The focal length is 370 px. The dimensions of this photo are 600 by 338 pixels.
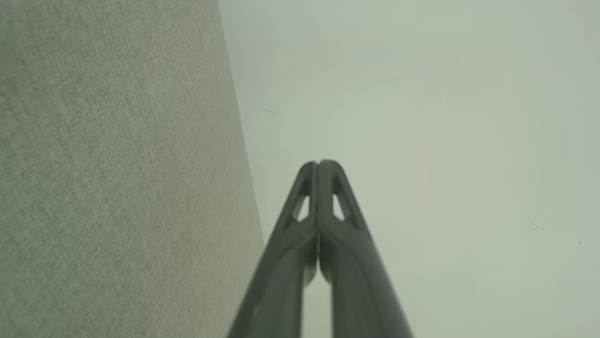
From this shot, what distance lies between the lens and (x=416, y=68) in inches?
20.64

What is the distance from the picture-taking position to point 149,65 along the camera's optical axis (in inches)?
10.05

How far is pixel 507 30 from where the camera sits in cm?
48.7

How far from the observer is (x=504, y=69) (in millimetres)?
509

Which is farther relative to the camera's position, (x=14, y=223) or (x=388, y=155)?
(x=388, y=155)

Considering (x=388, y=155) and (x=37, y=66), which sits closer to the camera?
(x=37, y=66)

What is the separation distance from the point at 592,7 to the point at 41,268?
0.636 meters

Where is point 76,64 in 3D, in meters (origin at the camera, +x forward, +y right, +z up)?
(0.184, -0.111, 0.052)

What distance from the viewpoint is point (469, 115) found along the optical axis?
1.779 ft

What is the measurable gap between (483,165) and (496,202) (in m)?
0.074

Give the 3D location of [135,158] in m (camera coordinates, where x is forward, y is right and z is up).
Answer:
(0.241, -0.105, 0.007)

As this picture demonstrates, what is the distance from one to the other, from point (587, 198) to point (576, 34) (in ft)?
0.882

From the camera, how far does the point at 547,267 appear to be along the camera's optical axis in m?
0.644

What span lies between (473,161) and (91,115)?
537mm

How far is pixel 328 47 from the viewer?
529 millimetres

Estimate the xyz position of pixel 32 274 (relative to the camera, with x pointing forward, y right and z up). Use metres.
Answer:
(0.162, -0.116, -0.046)

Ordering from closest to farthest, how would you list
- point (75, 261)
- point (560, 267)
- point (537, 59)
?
point (75, 261)
point (537, 59)
point (560, 267)

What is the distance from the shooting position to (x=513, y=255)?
643mm

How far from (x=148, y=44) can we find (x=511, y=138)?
0.518 m

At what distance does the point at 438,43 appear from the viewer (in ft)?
1.660

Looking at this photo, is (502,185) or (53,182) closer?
(53,182)

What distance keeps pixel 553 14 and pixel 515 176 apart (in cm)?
24.1

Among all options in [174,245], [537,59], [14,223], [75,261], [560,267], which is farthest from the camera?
[560,267]
